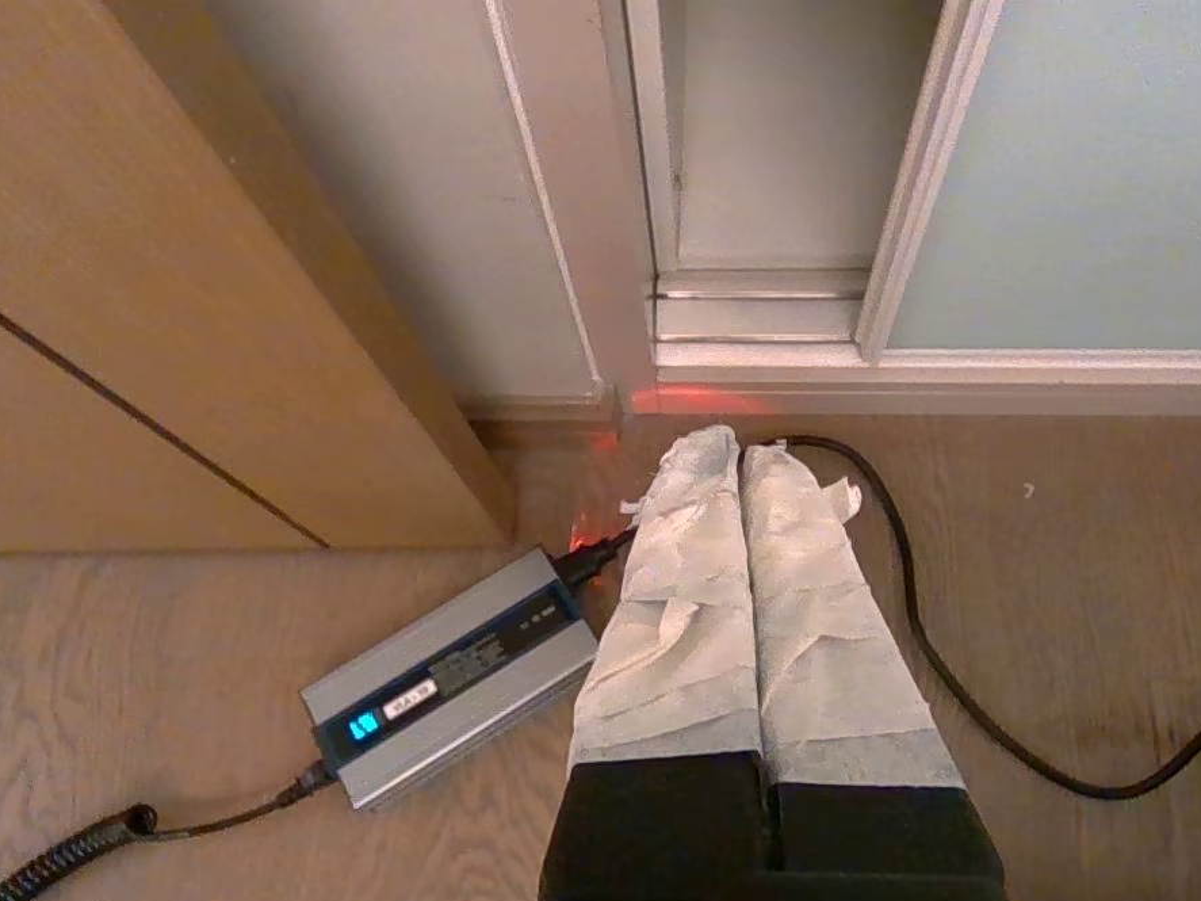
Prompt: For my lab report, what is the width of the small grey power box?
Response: 10.6 centimeters.

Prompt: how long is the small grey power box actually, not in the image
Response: 22.1 centimeters.

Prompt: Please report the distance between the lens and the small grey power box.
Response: 67.7 centimeters.

